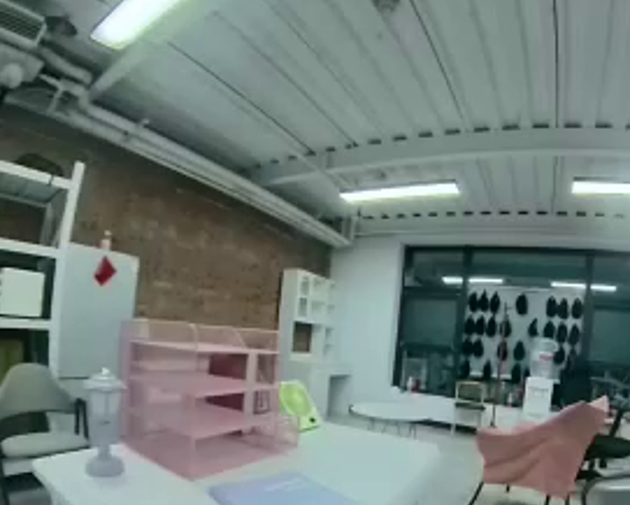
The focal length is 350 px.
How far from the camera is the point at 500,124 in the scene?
8.686 feet

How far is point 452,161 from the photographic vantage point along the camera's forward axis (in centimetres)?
338.7

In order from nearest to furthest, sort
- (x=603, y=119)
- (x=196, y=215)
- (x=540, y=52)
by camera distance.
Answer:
(x=540, y=52) < (x=603, y=119) < (x=196, y=215)

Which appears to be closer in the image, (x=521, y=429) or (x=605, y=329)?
(x=521, y=429)

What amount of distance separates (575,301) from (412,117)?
10.133ft

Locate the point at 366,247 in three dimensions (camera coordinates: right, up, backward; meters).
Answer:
(0.746, 0.083, -5.286)

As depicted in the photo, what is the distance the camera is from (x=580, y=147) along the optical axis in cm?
230.0

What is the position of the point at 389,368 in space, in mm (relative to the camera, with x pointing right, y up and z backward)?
(1012, -1591, -4611)

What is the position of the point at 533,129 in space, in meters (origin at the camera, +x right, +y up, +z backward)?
(1.665, 1.083, -2.542)

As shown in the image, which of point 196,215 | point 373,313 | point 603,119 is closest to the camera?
point 603,119

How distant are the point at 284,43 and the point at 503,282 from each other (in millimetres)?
3739

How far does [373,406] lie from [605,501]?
2.202 meters

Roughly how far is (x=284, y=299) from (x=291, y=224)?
102.2cm

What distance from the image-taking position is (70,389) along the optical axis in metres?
1.920

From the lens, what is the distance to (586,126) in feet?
7.552

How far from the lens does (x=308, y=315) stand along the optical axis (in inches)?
182.45

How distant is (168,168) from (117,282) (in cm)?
147.6

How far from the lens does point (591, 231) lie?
367.9 cm

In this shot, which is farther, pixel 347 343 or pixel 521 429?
pixel 347 343

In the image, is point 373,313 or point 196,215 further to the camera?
point 373,313

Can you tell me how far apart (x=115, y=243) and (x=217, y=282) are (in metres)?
1.159

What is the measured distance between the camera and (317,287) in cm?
484.0

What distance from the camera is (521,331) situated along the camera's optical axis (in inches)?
156.30
